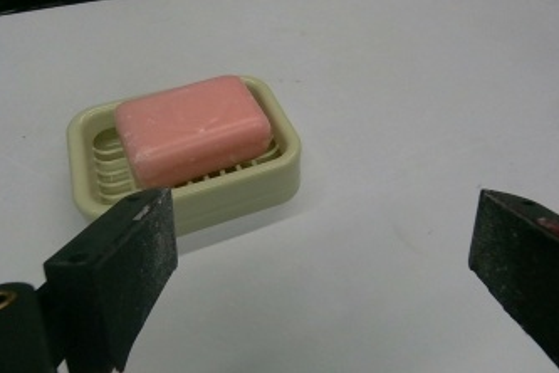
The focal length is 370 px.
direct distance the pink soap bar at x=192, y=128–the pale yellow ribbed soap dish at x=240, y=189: 4 centimetres.
